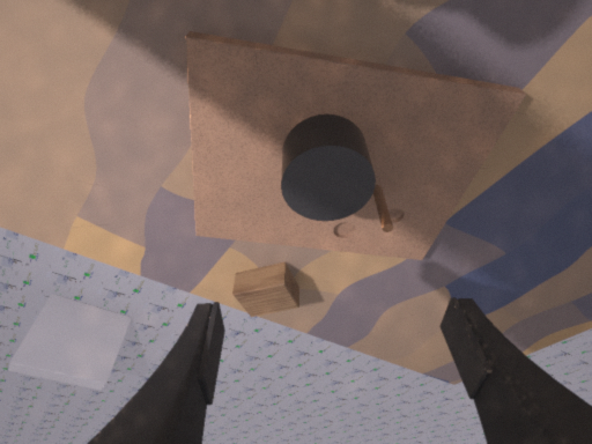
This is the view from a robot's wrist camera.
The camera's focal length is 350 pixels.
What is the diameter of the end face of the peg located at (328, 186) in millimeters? ~45 millimetres
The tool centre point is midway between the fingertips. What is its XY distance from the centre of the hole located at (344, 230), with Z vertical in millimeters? ~59 millimetres
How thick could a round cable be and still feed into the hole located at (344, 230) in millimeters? ~15 millimetres
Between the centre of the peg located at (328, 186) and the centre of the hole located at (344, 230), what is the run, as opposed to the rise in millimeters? ~61 millimetres
